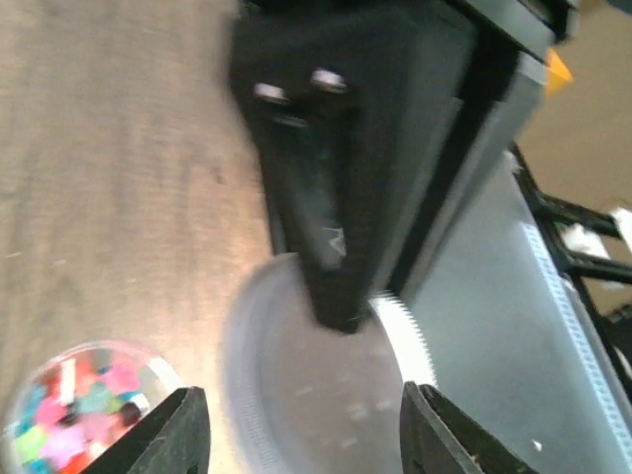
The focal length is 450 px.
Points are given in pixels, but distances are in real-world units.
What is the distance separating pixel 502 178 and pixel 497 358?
0.361 metres

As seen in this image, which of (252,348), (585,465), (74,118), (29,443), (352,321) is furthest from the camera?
(585,465)

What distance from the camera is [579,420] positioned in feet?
1.817

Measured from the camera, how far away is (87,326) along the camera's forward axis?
0.293 m

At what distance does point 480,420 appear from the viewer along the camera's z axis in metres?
0.457

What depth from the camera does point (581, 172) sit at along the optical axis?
1.916 meters

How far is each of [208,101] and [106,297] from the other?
242 mm

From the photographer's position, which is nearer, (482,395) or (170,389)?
(170,389)

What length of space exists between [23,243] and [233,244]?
15.9 cm

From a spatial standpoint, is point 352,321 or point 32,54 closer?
point 352,321

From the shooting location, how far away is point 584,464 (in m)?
0.517

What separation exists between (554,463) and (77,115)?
1.917ft

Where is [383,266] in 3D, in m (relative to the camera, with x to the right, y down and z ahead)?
(0.016, 0.007, 0.112)

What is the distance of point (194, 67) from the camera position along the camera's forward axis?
1.570 ft

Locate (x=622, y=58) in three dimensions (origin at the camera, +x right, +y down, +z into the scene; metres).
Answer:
(1.235, -0.720, 1.864)

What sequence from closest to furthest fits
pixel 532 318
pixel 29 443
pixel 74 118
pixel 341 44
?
pixel 341 44, pixel 29 443, pixel 74 118, pixel 532 318

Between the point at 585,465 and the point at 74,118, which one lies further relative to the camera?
the point at 585,465

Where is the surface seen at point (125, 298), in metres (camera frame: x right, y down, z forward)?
(-0.136, 0.044, 0.316)

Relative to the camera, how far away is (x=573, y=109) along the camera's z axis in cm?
197.5

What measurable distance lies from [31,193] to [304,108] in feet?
0.935

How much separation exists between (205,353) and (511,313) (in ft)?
1.373

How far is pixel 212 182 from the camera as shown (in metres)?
0.414

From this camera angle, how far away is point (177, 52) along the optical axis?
0.475 metres
